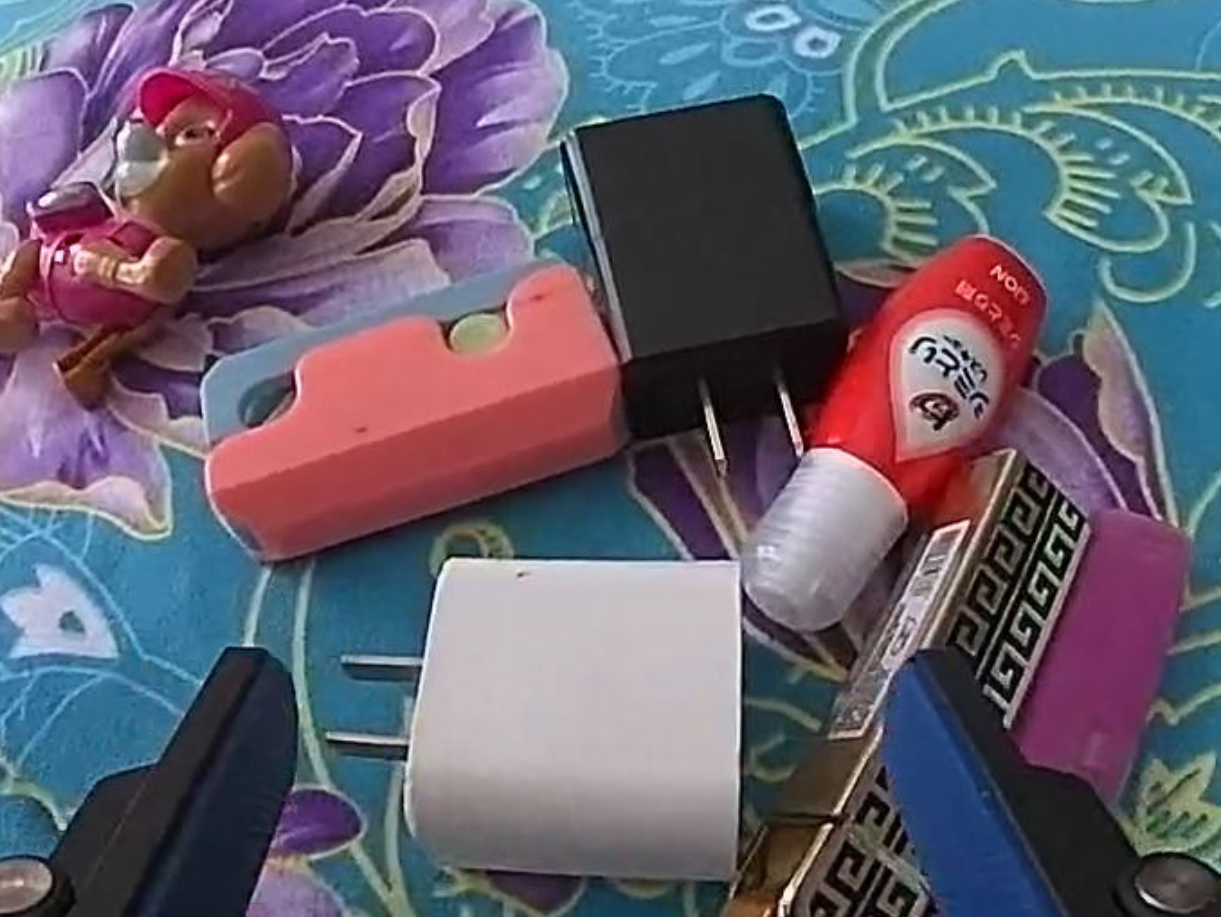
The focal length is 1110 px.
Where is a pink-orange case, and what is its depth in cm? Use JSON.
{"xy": [404, 406], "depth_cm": 17.3}
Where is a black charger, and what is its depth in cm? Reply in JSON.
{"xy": [706, 244], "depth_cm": 18.0}
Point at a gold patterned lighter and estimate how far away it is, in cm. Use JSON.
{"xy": [863, 874], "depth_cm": 12.3}
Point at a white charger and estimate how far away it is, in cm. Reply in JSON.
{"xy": [580, 717], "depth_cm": 13.3}
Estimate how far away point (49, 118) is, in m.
0.276
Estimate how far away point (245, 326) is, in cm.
21.8
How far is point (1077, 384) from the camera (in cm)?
18.4
